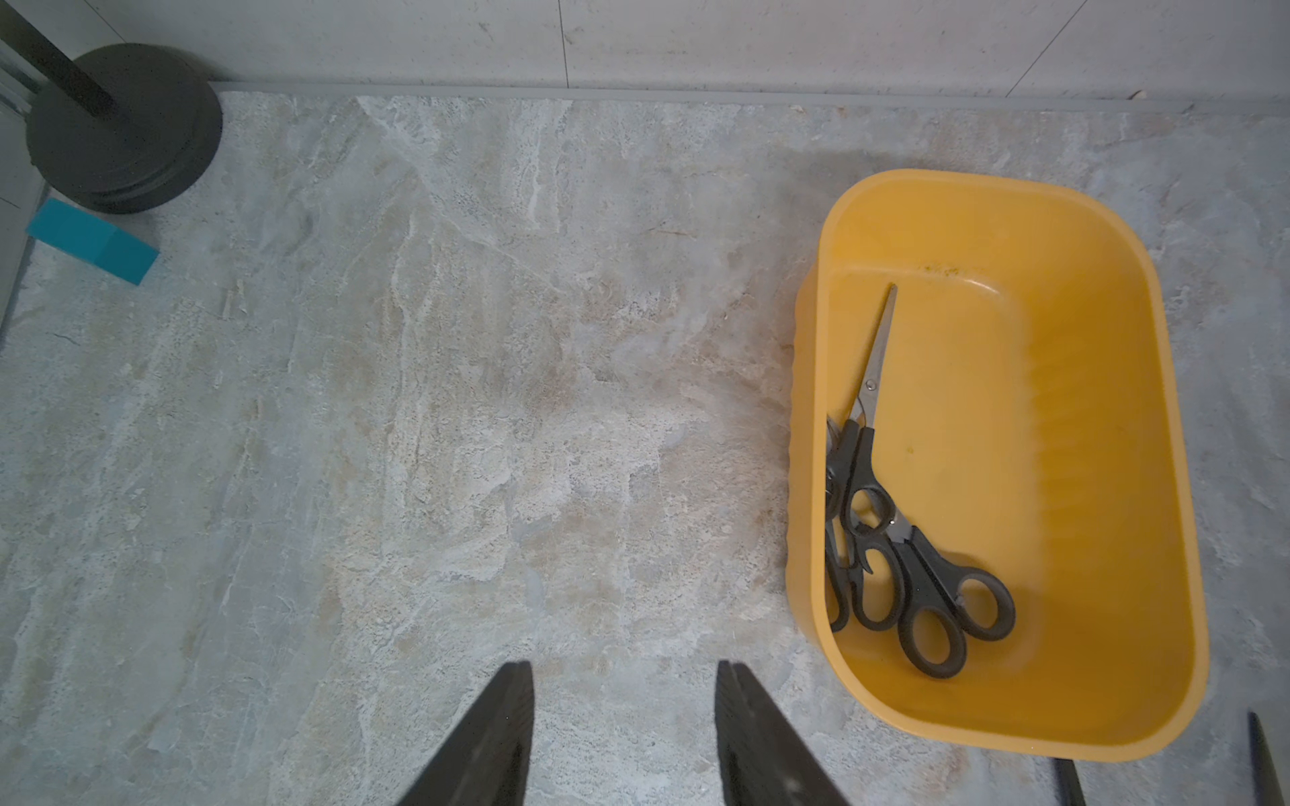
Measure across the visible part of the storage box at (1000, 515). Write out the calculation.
Real size ≈ 24.5 cm
Edge pixels: (993, 748), (1011, 179)
Apparent size = √((1011 - 993)² + (748 - 179)²) = 569 px
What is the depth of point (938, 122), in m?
0.31
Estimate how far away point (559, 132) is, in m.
0.31
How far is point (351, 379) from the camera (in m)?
0.27
